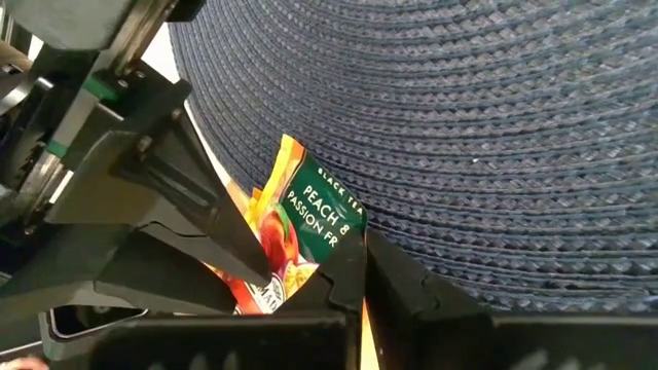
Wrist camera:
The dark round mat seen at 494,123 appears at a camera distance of 9.0 centimeters.
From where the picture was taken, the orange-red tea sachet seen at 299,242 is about 12.2 centimeters away.
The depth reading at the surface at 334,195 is 11.8 centimeters.
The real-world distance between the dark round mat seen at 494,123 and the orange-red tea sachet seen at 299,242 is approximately 7.5 centimeters.
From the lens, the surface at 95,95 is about 8.9 centimeters away.
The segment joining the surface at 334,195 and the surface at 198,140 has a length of 5.3 centimeters.
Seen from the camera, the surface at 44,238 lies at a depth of 11.1 centimeters.
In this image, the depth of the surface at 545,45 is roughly 8.1 centimeters.
